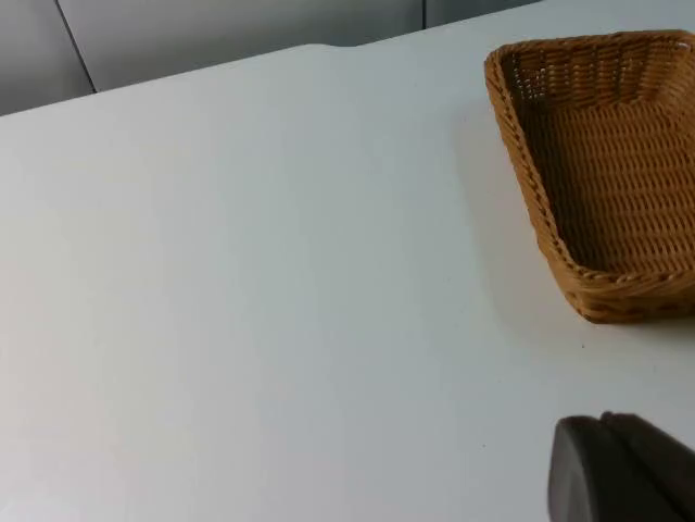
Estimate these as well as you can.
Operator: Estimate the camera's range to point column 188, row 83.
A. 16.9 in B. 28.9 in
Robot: B.
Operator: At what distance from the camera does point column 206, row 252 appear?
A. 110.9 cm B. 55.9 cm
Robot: B.
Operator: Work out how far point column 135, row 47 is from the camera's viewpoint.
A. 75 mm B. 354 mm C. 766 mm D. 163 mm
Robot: C.
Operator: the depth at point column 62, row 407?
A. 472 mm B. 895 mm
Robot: A.
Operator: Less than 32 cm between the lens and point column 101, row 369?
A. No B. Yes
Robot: A.
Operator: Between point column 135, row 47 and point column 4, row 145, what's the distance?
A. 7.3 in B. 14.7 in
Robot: A.
